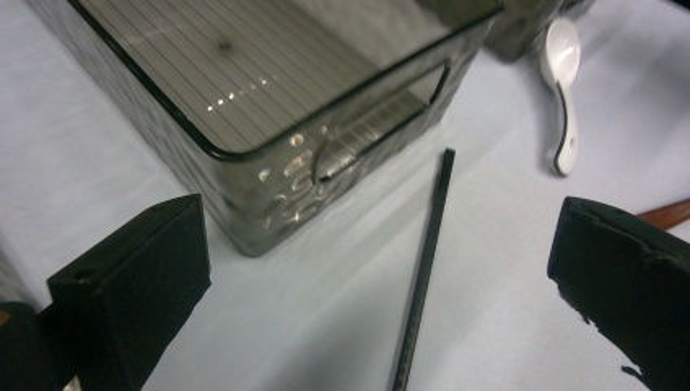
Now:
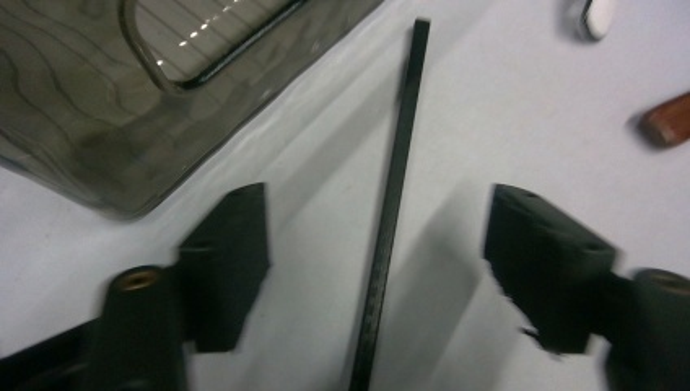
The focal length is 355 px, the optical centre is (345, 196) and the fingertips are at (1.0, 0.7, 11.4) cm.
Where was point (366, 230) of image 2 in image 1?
[407, 284]
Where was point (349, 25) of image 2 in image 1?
[403, 146]
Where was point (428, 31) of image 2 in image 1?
[454, 158]
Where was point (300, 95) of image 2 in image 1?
[367, 188]
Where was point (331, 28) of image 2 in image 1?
[394, 148]
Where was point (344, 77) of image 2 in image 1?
[397, 180]
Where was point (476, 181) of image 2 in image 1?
[481, 260]
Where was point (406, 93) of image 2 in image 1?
[437, 197]
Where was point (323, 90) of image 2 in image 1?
[383, 186]
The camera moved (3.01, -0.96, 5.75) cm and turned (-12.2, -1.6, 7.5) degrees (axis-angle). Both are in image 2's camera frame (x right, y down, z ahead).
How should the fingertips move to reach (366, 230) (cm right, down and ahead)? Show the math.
Match in image 1: (407, 284)
Lens distortion: small
Corrected for the turn = (407, 284) rotated by (12.2, 1.6, -7.5) degrees = (421, 198)
Disparity in x = 421 − 366 = 55 px
Pixels from centre = 421 − 345 = 76 px
Depth = (focal length × move right − pixels from centre × move ahead) / disparity = (355 × 3.01 − 76 × 5.75) / 55 = (1068.55 − 437) / 55 = 631.55 / 55 = 11.5 cm
Right of the camera = (x − centre x) × depth / focal length = (366 − 345) × 11.5 / 355 = 0.7 cm
Down from the camera = (y − centre y) × depth / focal length = (230 − 196) × 11.5 / 355 = 1.1 cm
Offset = (right, down, depth) − fingertips = (0.7, 1.1, 11.5) − (1.0, 0.7, 11.4) = (-0.3, 0.4, 0.1) cm
Would closing now pinch that exact spot? yes
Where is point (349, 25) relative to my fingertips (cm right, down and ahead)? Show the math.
Match in image 1: (403, 146)
Lens distortion: small
Corrected for the turn = (403, 146) rotated by (12.2, 1.6, -7.5) degrees = (404, 57)
Disparity in x = 404 − 349 = 55 px
Pixels from centre = 404 − 345 = 59 px
Depth = (focal length × move right − pixels from centre × move ahead) / disparity = (355 × 3.01 − 59 × 5.75) / 55 = (1068.55 − 339.25) / 55 = 729.3 / 55 = 13.3 cm
Right of the camera = (x − centre x) × depth / focal length = (349 − 345) × 13.3 / 355 = 0.1 cm
Down from the camera = (y − centre y) × depth / focal length = (25 − 196) × 13.3 / 355 = -6.4 cm
Offset = (right, down, depth) − fingertips = (0.1, -6.4, 13.3) − (1.0, 0.7, 11.4) = (-0.9, -7.1, 1.9) cm
Would closing now pinch that exact spot? no
